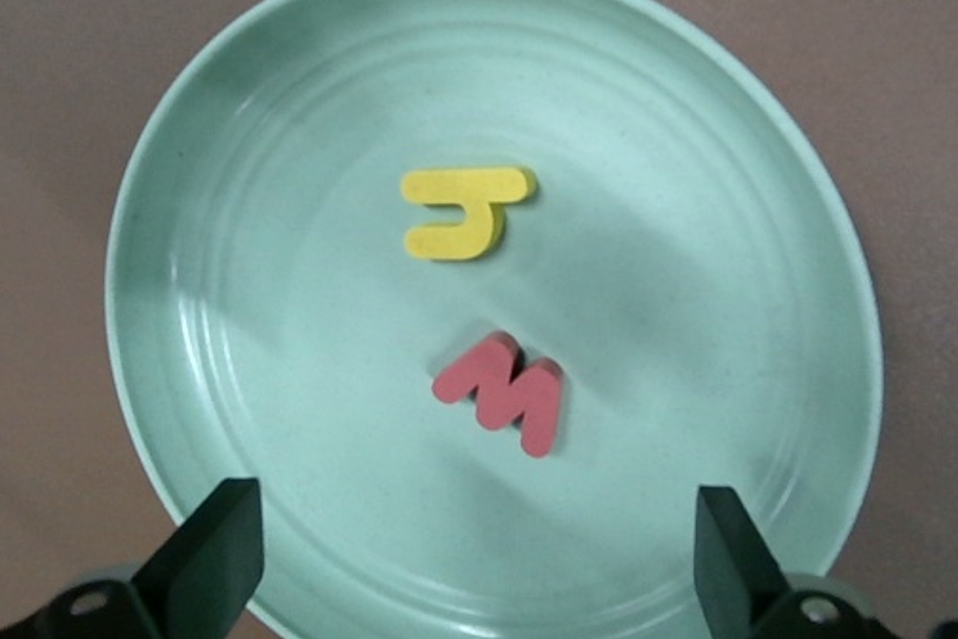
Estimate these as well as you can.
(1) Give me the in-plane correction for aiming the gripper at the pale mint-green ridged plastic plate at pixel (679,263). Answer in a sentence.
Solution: Lining up the fingers on the pale mint-green ridged plastic plate means moving them 4.9 centimetres right and 5.5 centimetres up.
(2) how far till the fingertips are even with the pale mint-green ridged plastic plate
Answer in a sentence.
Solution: Along the tool axis, the pale mint-green ridged plastic plate sits beyond the tool tip by 2.6 centimetres.
